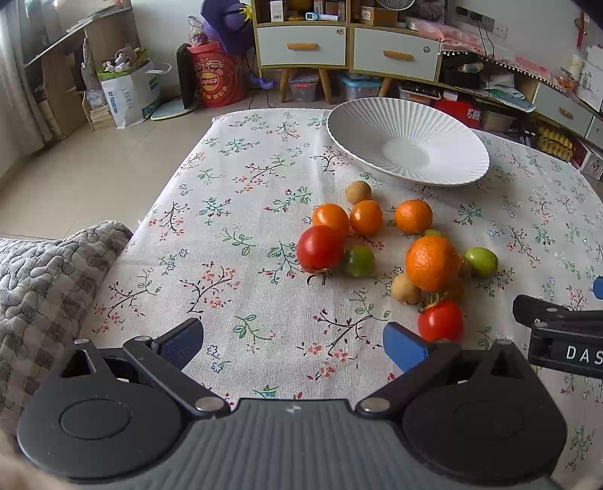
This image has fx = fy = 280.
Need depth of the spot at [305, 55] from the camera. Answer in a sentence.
The camera's distance to the spot at [305, 55] comes out to 91.9 centimeters.
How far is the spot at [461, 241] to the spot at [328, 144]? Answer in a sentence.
As the crow flies, the spot at [461, 241] to the spot at [328, 144] is 20.2 centimeters.
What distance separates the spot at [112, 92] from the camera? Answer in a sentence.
The spot at [112, 92] has a depth from the camera of 101.6 centimeters.
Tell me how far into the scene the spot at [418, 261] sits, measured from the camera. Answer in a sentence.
Relative to the camera, the spot at [418, 261] sits at a depth of 17.6 centimeters.
